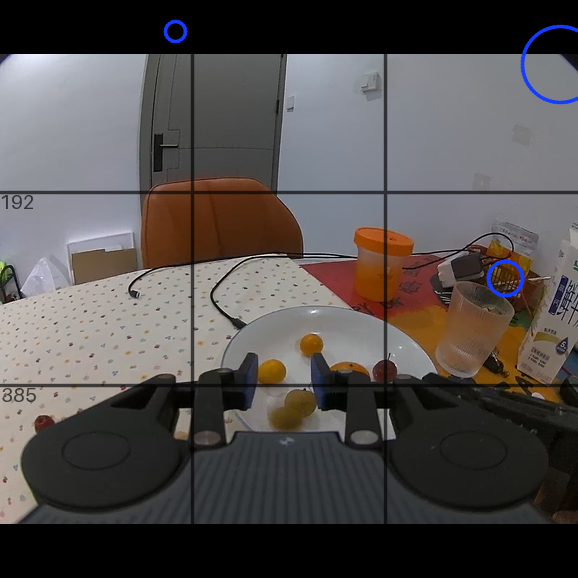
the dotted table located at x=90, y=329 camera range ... 29.4 centimeters
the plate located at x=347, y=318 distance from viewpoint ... 31.3 centimeters
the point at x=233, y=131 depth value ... 139.4 centimeters
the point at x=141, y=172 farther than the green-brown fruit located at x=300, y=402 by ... 106.8 centimeters
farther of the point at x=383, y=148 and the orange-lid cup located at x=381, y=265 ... the point at x=383, y=148
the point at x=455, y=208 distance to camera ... 66.0 centimeters
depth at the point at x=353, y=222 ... 110.7 centimeters
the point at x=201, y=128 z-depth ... 130.3 centimeters
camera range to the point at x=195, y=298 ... 39.3 centimeters
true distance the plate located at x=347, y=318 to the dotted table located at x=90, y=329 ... 34.0 centimeters
